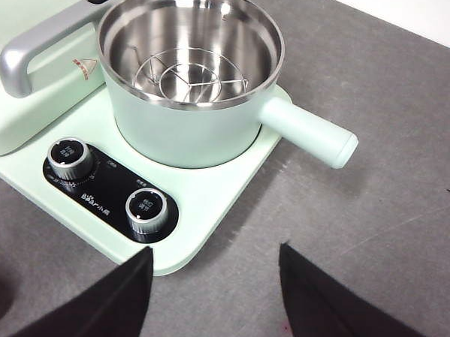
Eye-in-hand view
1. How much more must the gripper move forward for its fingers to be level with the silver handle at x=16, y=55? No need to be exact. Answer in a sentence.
Along where the gripper points, the separation between its tips and the silver handle at x=16, y=55 is 0.19 m.
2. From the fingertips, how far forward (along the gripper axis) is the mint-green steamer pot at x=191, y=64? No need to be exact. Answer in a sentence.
To be level with the mint-green steamer pot, the gripper must still advance 0.26 m.
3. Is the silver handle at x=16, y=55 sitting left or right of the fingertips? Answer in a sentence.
From the hand's current position, the silver handle at x=16, y=55 is to the left.
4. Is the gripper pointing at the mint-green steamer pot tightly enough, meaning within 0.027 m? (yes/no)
No
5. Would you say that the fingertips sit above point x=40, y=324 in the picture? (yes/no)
Yes.
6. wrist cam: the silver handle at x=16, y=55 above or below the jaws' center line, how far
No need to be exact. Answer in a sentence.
In the eye-in-hand camera, the up/down gap between the gripper's aim and the silver handle at x=16, y=55 is 0.06 m up.
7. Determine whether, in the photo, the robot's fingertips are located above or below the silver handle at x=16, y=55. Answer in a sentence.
In the photo, the robot's fingertips are below the silver handle at x=16, y=55.
